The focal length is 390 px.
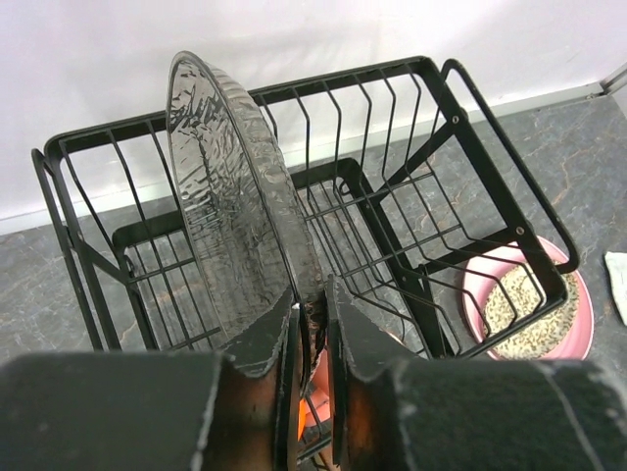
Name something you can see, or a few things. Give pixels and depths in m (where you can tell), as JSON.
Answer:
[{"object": "dish rack", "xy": [453, 119], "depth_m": 0.293}, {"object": "clear textured glass plate", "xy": [229, 197]}]

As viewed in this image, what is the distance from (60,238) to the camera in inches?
6.50

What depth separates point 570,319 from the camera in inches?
20.62

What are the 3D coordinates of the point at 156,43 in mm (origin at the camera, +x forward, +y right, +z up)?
(290, -124, 147)

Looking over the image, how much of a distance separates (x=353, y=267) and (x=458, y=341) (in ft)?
0.510

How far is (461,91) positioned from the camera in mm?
565

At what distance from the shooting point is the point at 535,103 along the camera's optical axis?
0.669m

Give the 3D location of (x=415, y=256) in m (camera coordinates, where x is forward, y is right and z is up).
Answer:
(0.514, 0.130, -0.026)

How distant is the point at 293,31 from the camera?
33.1 cm

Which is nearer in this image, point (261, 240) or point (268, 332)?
point (268, 332)

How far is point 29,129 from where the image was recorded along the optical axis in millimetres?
320

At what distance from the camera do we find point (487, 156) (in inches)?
10.92

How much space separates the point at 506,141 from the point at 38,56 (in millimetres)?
323

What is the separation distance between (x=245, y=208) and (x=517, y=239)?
0.659 feet

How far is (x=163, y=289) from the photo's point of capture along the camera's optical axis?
0.424 m

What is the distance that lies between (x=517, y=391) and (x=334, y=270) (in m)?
0.449

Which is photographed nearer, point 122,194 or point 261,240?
point 261,240

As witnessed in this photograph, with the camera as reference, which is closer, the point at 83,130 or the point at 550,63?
the point at 83,130
